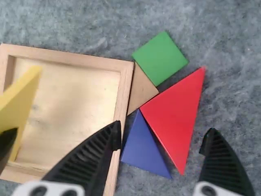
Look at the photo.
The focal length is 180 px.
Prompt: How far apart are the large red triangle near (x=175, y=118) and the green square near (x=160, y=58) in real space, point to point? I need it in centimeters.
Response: 5.4 cm.

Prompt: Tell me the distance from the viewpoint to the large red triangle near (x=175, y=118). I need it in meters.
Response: 0.158 m.

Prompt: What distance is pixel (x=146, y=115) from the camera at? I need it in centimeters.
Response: 16.1 cm.

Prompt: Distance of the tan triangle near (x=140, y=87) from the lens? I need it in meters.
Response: 0.165 m.

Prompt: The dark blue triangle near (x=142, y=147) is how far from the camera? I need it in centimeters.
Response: 15.9 cm.

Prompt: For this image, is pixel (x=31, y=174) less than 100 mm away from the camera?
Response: No.

